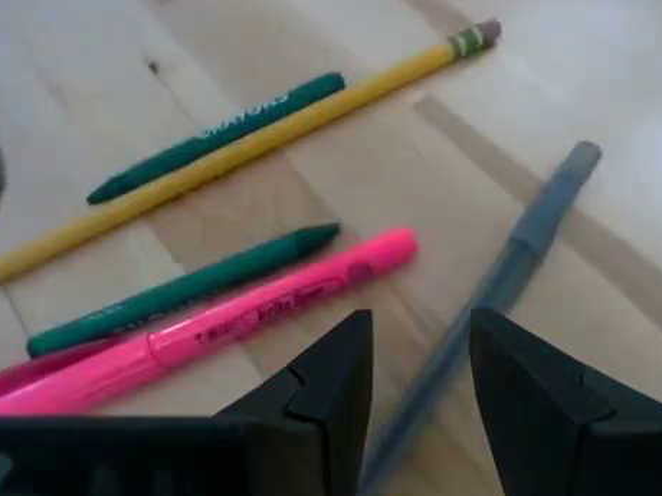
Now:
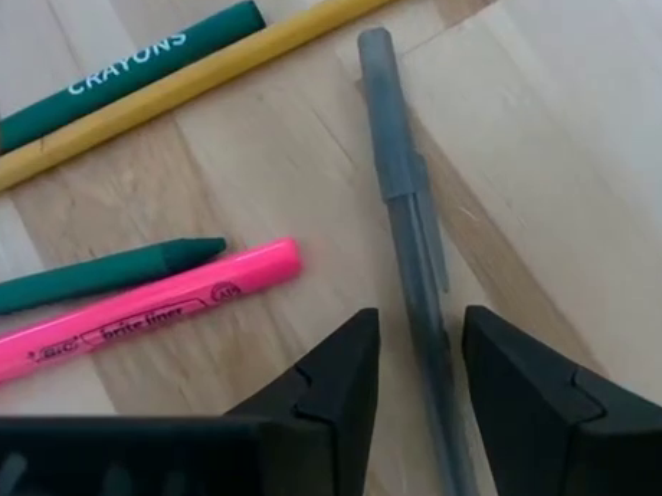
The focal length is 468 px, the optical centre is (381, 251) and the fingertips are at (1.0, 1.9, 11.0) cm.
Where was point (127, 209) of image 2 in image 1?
[249, 220]
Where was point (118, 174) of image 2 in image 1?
[238, 196]
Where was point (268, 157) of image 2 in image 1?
[364, 173]
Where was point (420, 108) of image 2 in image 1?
[489, 135]
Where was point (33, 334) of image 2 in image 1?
[197, 321]
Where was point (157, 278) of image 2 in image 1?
[294, 264]
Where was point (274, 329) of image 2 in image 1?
[402, 304]
